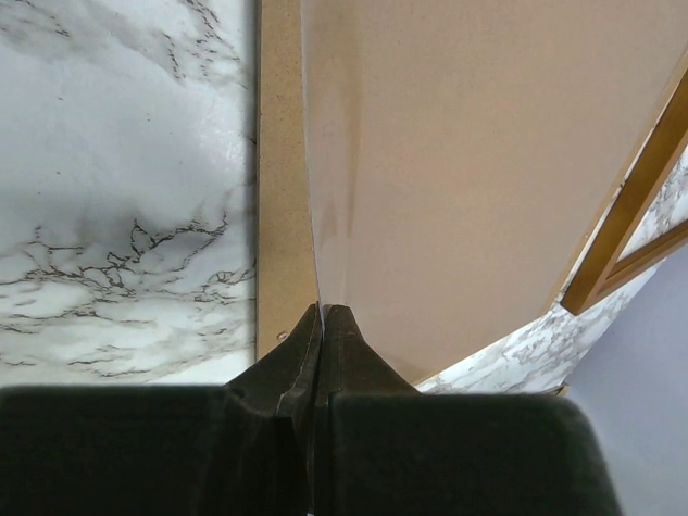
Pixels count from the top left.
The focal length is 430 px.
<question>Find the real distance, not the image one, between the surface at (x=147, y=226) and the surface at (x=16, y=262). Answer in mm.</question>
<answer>They're about 35 mm apart.</answer>
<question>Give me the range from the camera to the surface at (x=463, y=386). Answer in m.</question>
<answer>Roughly 0.415 m from the viewpoint.</answer>
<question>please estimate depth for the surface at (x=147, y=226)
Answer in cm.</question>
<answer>13.3 cm from the camera.</answer>
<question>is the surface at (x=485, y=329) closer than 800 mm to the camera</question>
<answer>Yes</answer>
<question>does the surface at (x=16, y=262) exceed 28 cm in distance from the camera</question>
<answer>No</answer>
